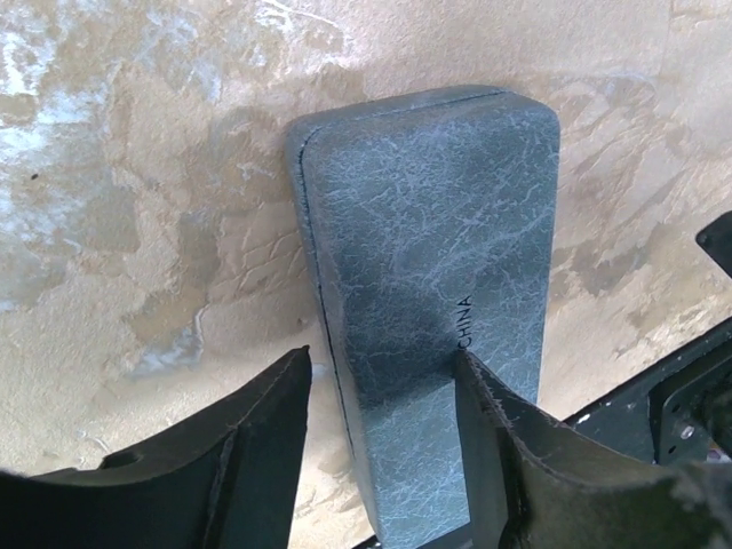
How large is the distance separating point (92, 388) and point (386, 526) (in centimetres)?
10.6

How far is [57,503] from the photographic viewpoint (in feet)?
0.147

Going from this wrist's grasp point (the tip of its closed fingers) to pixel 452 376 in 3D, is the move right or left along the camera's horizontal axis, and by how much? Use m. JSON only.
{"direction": "right", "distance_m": 0.022}

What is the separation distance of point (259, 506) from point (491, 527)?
0.141 feet

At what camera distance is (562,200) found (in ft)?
0.584

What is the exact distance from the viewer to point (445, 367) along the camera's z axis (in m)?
0.145

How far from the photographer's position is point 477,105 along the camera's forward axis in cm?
12.1

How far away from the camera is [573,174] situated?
6.89 inches

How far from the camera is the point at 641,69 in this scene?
0.164m

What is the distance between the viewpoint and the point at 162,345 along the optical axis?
0.149 meters

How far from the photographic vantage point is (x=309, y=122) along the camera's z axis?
0.123 meters

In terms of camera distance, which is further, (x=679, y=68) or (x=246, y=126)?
(x=679, y=68)

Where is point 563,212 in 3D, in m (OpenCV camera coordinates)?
(0.075, -0.024, 0.181)

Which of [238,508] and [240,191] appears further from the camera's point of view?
[240,191]

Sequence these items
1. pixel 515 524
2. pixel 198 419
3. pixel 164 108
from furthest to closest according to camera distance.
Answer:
pixel 164 108 > pixel 198 419 > pixel 515 524

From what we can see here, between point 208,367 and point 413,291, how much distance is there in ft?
0.238

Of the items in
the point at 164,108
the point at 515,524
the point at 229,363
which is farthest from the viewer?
the point at 229,363

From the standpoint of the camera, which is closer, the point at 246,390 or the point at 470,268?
the point at 246,390

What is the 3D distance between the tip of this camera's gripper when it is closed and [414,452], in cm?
3.5

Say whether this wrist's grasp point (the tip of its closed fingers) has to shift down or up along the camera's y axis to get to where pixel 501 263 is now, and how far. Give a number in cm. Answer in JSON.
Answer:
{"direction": "up", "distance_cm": 2.9}

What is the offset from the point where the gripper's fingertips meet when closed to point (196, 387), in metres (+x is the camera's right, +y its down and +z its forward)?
(-0.058, 0.010, 0.011)

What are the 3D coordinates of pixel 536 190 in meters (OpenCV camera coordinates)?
(0.046, -0.022, 0.128)

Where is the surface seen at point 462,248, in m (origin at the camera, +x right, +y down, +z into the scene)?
(0.026, -0.007, 0.127)

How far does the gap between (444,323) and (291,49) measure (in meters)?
0.082

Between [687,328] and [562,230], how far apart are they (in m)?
0.130

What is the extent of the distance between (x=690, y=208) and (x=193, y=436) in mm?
221

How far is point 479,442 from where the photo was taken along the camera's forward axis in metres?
0.096
